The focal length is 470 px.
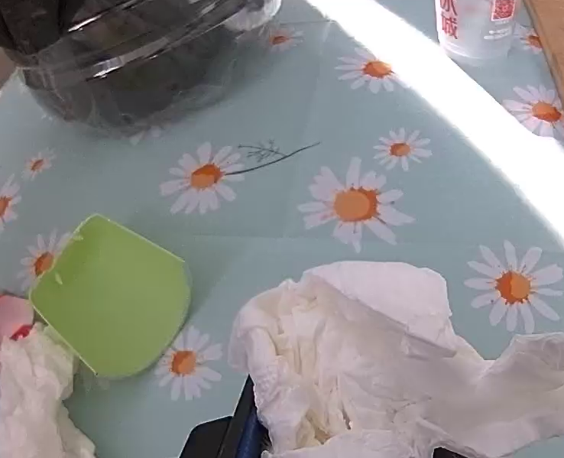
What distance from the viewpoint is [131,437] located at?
0.733ft

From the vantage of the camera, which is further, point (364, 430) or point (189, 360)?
point (189, 360)

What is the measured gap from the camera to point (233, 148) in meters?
0.33

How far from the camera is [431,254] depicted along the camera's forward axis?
249 mm

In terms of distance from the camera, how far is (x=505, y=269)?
23.4 cm

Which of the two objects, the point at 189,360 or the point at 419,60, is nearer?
the point at 189,360

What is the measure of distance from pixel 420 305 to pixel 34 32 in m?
0.29

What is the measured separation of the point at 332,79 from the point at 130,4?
0.17m

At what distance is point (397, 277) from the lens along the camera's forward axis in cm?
10.4

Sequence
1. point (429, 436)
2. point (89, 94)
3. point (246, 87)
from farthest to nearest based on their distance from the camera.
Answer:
point (246, 87) → point (89, 94) → point (429, 436)

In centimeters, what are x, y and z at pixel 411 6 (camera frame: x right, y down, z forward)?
(11.7, -21.4, 40.1)

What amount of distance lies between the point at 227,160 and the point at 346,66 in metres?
0.13

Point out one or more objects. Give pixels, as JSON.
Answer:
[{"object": "clear bin", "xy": [147, 66]}]

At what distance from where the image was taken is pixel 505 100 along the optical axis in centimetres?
30.7

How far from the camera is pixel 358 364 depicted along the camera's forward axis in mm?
97

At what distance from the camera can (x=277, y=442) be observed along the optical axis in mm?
93

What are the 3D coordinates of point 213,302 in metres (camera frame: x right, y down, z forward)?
(-0.039, 0.041, 0.260)

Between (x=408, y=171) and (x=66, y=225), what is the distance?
24.3cm
